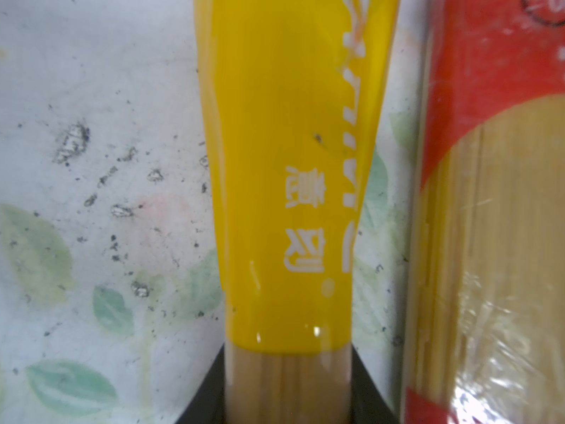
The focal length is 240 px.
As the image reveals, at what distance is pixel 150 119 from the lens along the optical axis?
4.13 inches

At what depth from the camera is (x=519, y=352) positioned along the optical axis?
8.5 centimetres

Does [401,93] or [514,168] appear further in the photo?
[401,93]

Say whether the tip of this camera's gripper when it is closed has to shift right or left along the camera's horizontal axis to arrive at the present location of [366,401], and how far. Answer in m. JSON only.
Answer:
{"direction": "right", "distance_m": 0.019}

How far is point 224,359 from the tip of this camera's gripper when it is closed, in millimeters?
29

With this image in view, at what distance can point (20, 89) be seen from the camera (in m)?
0.103

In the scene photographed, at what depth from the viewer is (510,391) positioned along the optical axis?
0.085 m

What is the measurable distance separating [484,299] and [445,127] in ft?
0.207

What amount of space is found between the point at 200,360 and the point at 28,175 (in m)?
0.104

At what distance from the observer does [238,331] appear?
0.064 meters

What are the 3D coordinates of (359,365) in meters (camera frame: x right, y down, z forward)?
(0.023, 0.043, 0.072)

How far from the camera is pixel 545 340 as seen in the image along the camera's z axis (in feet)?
0.277

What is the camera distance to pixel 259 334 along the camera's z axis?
0.062 meters

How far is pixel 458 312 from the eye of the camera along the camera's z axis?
3.46 inches

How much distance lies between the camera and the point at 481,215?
88mm

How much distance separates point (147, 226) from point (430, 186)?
0.398 feet

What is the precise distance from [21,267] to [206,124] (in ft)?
0.312

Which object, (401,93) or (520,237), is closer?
(520,237)

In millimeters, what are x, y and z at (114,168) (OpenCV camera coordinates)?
(-73, -18, 104)

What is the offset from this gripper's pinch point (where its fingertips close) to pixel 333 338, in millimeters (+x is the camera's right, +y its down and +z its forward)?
(12, -16, -32)

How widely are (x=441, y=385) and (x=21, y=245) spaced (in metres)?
0.175

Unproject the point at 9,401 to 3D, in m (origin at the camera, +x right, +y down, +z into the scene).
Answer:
(-0.111, 0.072, 0.101)

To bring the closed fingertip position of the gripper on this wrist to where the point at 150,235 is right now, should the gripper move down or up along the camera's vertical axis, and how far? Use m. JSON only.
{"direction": "up", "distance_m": 0.038}

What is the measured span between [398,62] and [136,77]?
0.392 feet
